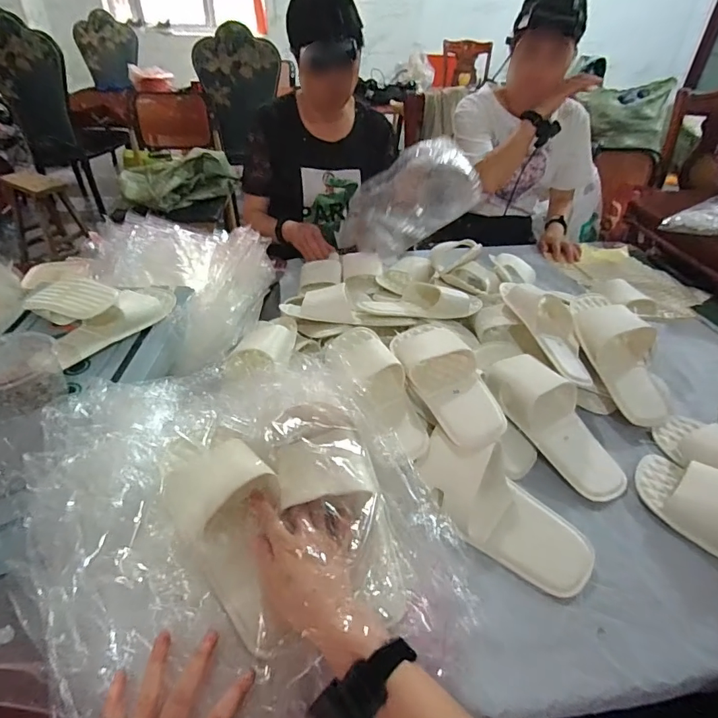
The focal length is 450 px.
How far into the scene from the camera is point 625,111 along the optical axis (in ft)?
7.13

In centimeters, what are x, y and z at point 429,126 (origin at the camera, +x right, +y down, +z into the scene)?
(21.5, -70.6, 136.2)

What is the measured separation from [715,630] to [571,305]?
47.1 centimetres

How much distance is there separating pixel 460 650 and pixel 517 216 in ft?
3.73

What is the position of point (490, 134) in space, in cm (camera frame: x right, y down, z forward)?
(31.9, -54.3, 108.9)

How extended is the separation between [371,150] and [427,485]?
907mm

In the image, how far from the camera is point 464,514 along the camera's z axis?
0.53 meters

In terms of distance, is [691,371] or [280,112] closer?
[691,371]

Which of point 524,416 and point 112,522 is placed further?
point 524,416

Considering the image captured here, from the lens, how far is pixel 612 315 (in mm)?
730

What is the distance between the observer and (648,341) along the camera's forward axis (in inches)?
28.16

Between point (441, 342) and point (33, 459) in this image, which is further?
point (441, 342)

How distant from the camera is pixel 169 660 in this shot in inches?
16.04

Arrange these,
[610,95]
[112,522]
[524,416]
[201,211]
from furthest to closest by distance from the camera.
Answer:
[610,95] → [201,211] → [524,416] → [112,522]

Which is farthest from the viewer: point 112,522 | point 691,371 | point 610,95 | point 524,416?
point 610,95

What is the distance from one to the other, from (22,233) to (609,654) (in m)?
2.60

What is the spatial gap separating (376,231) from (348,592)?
0.71m

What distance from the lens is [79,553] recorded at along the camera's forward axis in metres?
0.42

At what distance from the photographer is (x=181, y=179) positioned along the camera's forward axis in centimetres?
174.7

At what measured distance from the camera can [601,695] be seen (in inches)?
17.03

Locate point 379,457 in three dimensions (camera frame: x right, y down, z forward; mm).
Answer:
(26, 122, 553)

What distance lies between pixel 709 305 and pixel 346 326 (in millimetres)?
779

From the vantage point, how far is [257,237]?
0.98m
